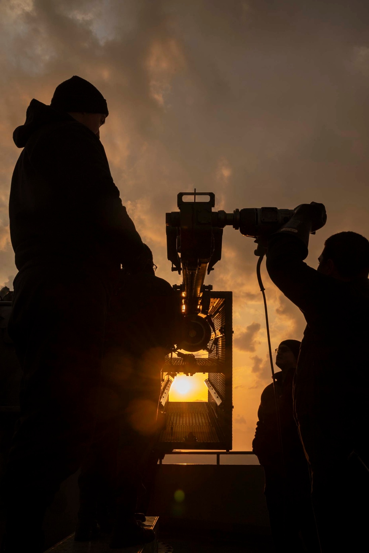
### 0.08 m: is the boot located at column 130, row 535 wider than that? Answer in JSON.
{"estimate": true}

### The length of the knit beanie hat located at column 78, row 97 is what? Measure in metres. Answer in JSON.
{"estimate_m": 0.23}

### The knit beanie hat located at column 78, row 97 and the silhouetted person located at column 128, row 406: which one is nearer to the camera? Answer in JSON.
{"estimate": "knit beanie hat"}

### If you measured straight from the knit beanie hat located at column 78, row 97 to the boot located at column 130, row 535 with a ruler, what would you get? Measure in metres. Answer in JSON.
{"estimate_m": 1.90}

